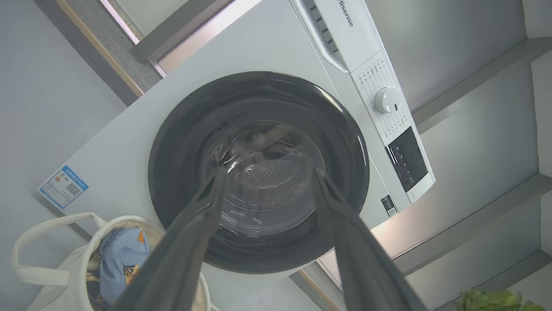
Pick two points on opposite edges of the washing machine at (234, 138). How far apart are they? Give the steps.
Physical size ≈ 53.1 cm
Edge pixels: (178, 67), (324, 253)
Size in the image = sqrt((324 - 178)^2 + (253 - 67)^2) = 236 px
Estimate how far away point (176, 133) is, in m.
0.423
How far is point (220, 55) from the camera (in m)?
0.390
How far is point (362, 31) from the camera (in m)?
0.417
